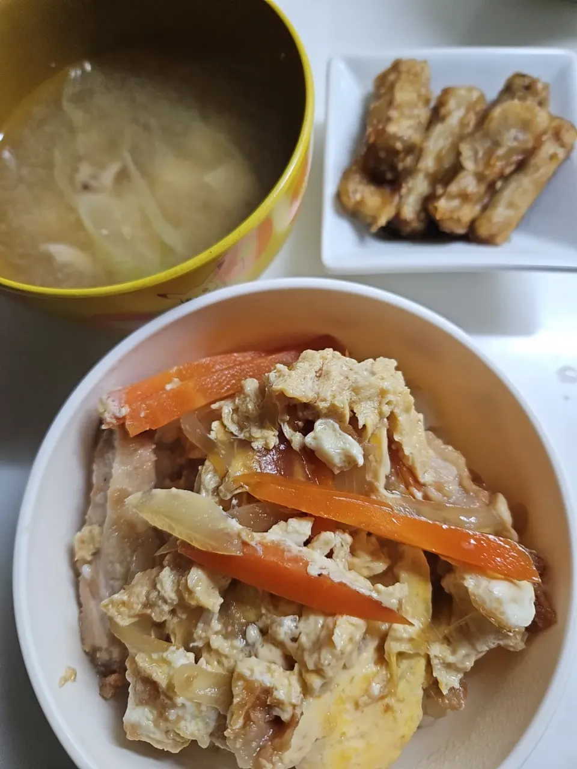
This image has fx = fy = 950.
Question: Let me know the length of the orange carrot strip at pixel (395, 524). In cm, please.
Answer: 7.7

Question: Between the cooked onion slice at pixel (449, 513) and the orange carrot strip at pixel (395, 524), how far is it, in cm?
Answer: 1.8

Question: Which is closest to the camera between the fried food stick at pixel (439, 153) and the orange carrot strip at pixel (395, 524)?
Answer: orange carrot strip

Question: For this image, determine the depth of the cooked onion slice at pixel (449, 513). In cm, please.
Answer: 24.6

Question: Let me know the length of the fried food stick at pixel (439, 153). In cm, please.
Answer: 5.1

